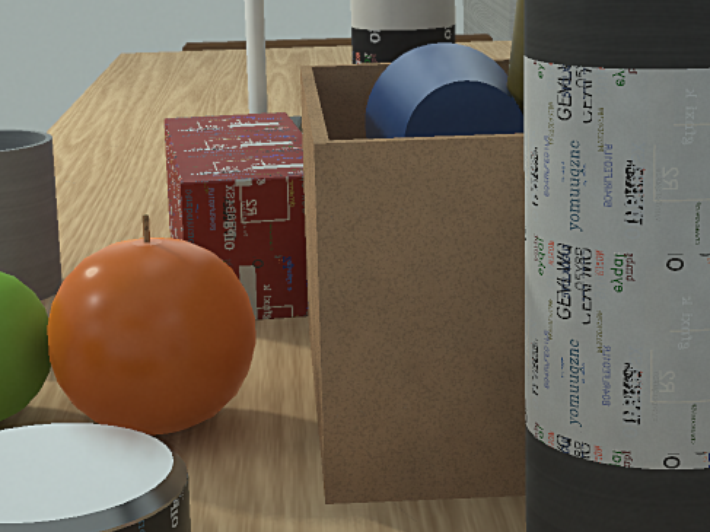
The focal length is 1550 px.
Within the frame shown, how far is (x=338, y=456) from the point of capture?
1.668 ft

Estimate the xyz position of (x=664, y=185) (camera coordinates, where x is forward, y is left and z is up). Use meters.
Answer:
(0.410, -0.081, 0.021)

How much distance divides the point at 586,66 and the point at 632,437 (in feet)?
0.337

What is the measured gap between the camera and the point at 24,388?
0.576 meters

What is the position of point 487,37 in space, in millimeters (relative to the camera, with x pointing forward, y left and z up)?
(2094, -180, 310)

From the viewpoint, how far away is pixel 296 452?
1.830 feet

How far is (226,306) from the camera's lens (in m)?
0.558

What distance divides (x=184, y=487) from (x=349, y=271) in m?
0.089

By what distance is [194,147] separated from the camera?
788 mm

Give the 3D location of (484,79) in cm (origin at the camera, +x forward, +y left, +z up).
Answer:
(58.5, -4.9, 7.0)

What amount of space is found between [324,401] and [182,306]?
7.3 cm

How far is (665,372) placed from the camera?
0.422 m

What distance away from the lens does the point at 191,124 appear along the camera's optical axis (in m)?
0.862

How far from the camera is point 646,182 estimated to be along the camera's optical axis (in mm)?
410

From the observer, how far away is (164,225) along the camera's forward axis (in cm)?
92.1
